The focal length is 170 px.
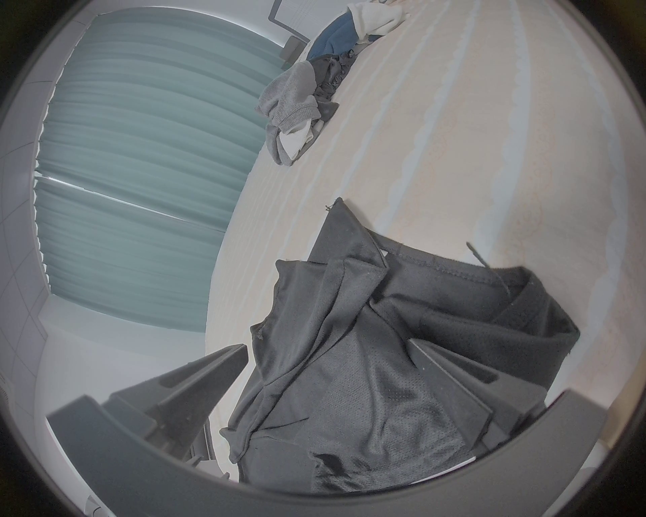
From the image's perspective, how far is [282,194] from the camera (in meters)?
0.357

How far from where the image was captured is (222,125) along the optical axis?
99.5 centimetres

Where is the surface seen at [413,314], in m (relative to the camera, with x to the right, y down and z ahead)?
(0.057, 0.035, 0.099)

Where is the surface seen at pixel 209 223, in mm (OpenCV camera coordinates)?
(-1017, -313, 1384)

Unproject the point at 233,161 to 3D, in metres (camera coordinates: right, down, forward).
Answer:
(-0.722, -0.787, 1.200)

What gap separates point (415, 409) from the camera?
7.7 centimetres

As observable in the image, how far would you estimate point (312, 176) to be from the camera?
266mm

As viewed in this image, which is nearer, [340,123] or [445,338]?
[445,338]

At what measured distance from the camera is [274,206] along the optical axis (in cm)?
38.3

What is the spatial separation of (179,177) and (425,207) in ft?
5.377

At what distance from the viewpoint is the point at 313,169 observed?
26.9cm

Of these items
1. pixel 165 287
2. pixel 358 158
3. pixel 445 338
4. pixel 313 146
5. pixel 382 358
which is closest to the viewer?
pixel 445 338

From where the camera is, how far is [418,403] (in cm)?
7.8

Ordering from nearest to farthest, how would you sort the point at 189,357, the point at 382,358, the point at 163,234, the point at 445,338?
the point at 445,338, the point at 382,358, the point at 163,234, the point at 189,357

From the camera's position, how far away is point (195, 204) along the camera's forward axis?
1.238 m

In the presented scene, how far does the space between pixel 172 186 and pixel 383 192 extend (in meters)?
1.631

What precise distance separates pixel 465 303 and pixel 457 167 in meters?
0.093

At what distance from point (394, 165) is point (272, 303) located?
0.830ft

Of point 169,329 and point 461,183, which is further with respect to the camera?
point 169,329

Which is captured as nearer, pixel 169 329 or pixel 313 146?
pixel 313 146

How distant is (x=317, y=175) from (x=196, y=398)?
27.8 centimetres

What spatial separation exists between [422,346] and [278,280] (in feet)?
0.703

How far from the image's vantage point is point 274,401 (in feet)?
0.612
